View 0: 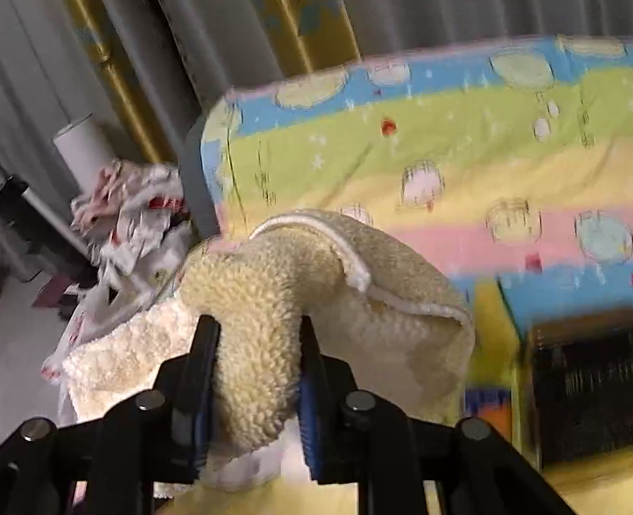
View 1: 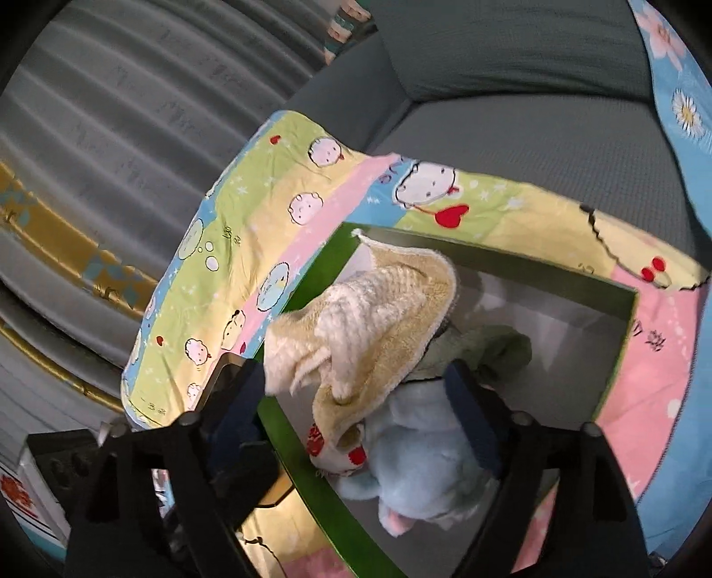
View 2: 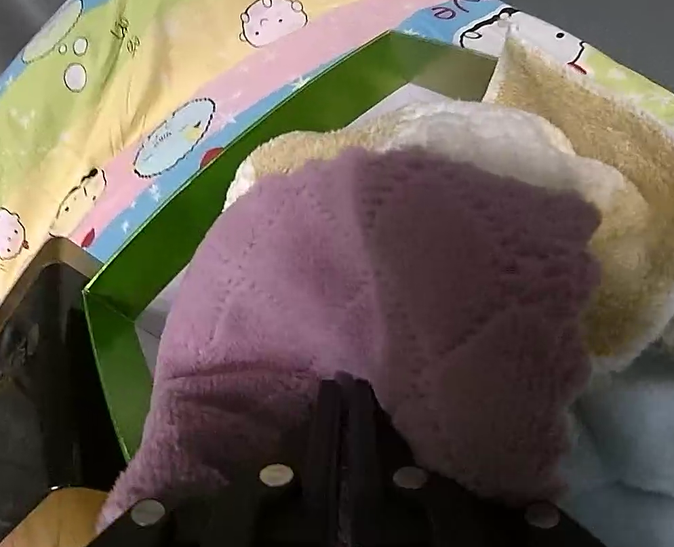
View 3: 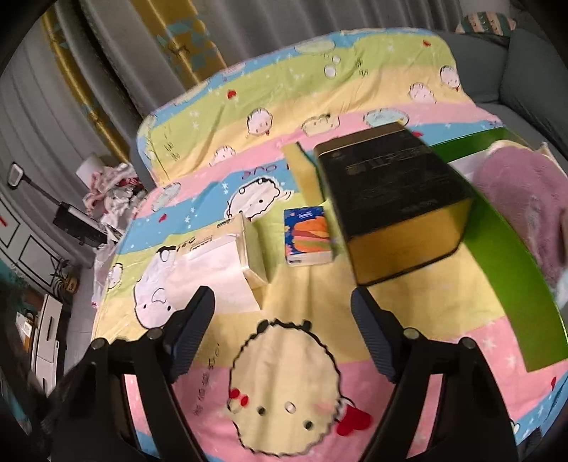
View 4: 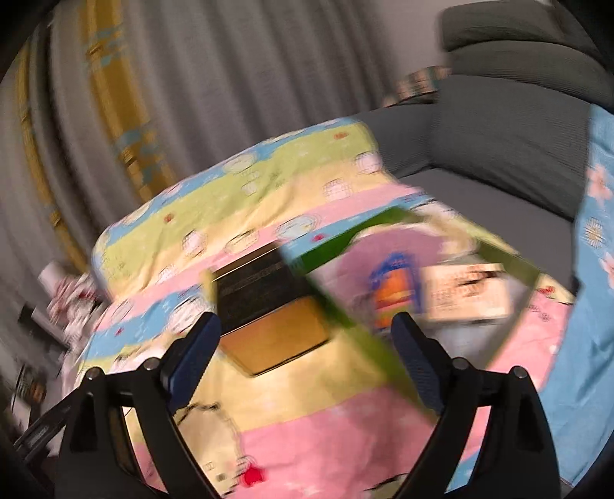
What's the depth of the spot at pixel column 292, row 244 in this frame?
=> 50.4 cm.
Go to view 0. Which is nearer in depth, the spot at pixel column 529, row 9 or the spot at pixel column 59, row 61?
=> The spot at pixel column 529, row 9.
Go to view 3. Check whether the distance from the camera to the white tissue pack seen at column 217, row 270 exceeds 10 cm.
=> Yep.
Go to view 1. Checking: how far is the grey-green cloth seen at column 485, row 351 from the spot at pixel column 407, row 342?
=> 4.2 cm.
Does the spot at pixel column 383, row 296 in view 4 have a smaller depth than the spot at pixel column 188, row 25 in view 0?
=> Yep.
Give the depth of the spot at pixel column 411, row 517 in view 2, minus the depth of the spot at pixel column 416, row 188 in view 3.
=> -8.7 cm.
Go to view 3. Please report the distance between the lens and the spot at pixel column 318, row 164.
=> 22.4 cm.
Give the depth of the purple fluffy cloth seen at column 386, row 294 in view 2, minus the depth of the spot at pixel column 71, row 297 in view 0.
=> -119.9 cm.
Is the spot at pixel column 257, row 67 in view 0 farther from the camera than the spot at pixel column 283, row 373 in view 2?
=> Yep.
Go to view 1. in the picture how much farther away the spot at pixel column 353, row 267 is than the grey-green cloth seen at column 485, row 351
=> 17.0 cm.
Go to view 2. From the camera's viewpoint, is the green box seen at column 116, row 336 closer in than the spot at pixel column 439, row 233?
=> Nope.
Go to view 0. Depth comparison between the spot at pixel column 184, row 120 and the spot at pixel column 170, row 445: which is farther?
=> The spot at pixel column 184, row 120.
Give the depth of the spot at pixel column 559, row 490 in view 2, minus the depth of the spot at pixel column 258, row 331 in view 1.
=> -39.0 cm.
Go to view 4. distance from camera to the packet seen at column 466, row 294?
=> 15.4 cm.
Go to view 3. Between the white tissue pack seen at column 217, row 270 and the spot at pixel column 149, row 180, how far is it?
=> 56.5 cm.
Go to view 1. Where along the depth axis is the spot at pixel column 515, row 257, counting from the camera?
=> 13.4 cm.
